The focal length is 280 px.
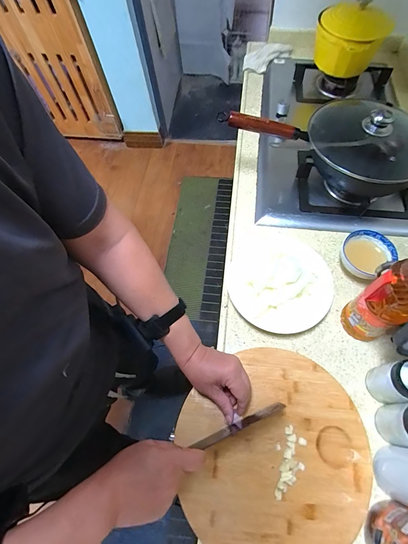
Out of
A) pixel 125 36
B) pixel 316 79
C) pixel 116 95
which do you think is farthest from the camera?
pixel 116 95

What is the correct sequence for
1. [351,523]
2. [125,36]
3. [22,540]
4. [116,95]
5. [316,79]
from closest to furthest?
1. [22,540]
2. [351,523]
3. [316,79]
4. [125,36]
5. [116,95]

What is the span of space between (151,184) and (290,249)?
1.516 metres

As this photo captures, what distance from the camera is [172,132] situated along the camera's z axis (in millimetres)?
2211

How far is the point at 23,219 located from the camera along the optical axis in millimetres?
240

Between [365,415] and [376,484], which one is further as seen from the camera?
[365,415]

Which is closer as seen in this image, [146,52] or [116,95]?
[146,52]

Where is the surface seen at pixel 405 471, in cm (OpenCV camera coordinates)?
(29.8, 29.4, 38.1)

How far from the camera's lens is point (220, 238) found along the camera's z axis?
5.393ft

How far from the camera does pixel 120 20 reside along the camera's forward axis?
137.7cm

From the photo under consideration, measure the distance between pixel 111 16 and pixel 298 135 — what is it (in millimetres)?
1340

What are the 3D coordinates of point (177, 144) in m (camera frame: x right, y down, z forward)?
(-0.180, -0.912, 2.019)

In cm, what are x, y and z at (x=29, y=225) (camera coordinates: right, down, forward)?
(-14.5, -3.9, 24.7)

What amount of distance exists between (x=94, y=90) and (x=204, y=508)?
6.634ft

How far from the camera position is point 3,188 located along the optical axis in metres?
0.218

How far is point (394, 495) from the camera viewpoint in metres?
0.403

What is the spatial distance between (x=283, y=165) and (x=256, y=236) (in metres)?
0.314

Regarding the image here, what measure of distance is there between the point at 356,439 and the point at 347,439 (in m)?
0.016

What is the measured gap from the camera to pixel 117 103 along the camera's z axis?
1.777m

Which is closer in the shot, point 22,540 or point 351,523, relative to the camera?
point 22,540

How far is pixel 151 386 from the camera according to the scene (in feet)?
4.235

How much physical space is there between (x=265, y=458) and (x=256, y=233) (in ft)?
1.513

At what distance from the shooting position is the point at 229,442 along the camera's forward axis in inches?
18.10
